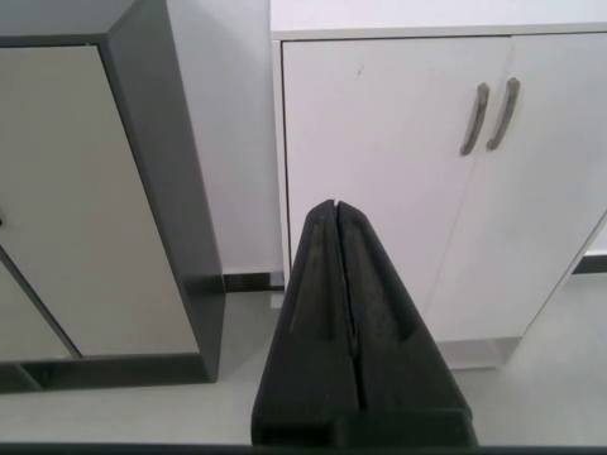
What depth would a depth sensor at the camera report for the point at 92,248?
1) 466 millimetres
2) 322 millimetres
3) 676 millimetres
3
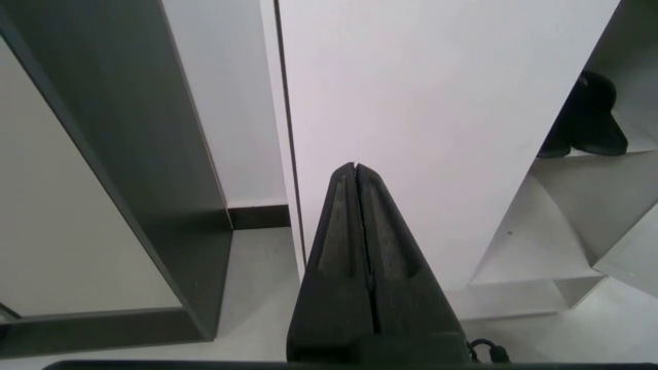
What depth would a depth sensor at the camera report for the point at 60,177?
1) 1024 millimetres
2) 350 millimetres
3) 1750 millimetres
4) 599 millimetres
2
